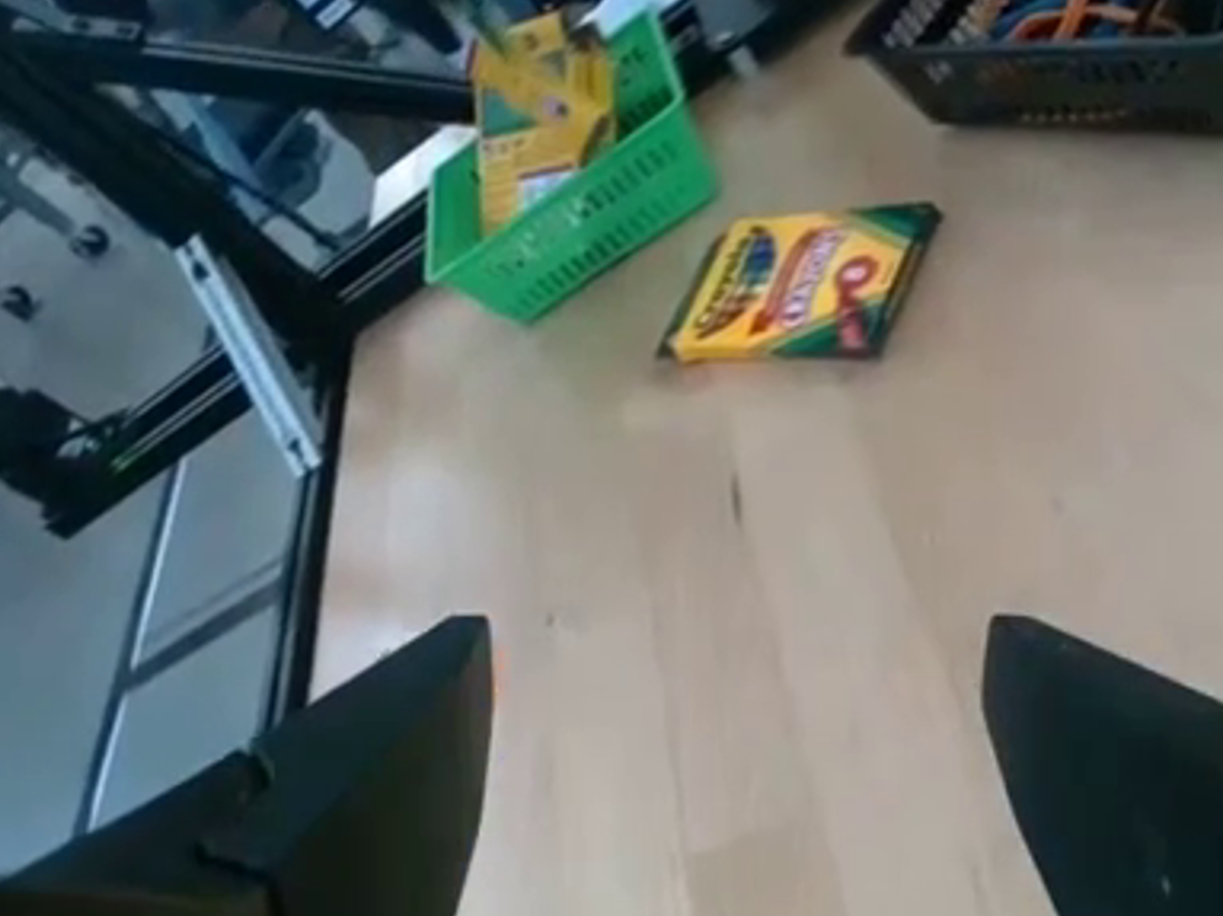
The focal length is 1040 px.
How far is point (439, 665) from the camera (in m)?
0.089
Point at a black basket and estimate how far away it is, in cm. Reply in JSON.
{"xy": [1122, 81], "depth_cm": 33.9}
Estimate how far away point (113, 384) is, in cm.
337.7
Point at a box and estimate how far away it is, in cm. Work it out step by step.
Location: (547, 75)
Endpoints: (537, 21), (552, 190)
Span in pixels = sqrt((552 - 537)^2 + (190 - 21)^2) = 170 px
Physical span ≈ 8.5 cm
Depth = focal length * physical span / span in pixels = 1040 * 8.5 / 170 = 52.0 cm
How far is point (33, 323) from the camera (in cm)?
438.0
